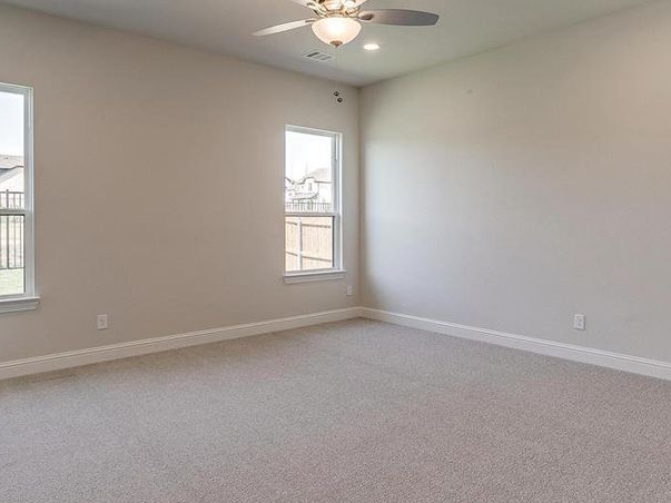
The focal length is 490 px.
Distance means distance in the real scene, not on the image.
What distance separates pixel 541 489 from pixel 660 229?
2.48m

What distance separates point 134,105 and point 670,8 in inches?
175

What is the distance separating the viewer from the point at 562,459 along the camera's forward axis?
2537 mm

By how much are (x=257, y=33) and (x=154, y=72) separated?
183 cm

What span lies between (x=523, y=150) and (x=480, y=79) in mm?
890

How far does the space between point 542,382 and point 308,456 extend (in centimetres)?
202

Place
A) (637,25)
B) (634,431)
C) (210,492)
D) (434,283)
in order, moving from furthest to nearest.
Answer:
(434,283)
(637,25)
(634,431)
(210,492)

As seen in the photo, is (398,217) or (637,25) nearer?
(637,25)

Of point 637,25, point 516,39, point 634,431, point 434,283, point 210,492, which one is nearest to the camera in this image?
point 210,492

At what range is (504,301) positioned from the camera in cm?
477

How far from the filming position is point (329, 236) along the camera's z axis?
611cm

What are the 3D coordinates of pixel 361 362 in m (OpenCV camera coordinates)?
(0.23, 0.95, 4.30)

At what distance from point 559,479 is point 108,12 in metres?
4.43

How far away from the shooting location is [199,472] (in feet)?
8.15

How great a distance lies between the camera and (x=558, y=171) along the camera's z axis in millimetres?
4325

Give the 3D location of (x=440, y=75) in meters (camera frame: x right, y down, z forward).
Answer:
(1.14, -1.91, 5.23)

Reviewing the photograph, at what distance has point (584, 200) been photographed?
4.17 m

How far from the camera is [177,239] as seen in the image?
4795 millimetres

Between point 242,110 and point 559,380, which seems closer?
point 559,380

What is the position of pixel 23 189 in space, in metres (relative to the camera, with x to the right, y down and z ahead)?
(-2.49, -0.50, 4.02)

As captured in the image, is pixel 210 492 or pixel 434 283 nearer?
pixel 210 492

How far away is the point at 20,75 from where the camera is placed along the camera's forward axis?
389cm

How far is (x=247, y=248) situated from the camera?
528cm
